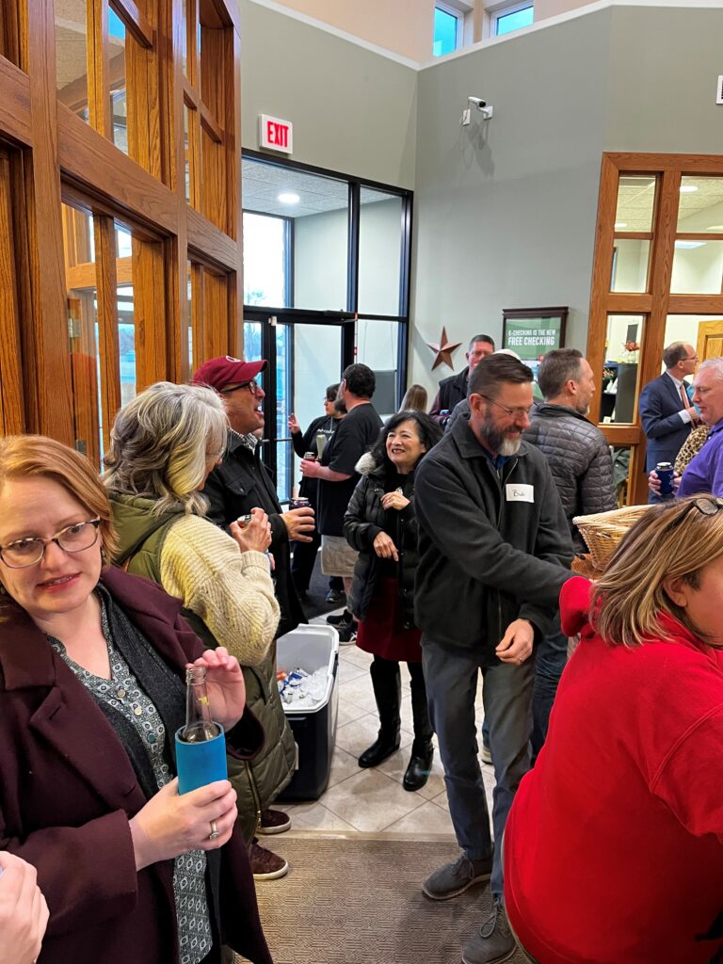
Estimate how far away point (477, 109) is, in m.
6.605
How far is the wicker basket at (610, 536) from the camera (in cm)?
215.6
